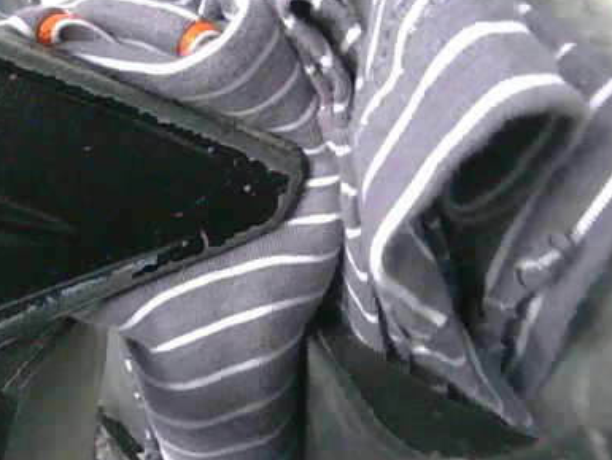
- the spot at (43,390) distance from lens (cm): 9.7
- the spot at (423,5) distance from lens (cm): 8.3
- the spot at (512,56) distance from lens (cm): 7.4
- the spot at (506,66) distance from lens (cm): 7.3
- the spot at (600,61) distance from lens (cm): 8.1
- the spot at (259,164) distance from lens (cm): 9.9
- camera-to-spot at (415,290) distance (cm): 9.1
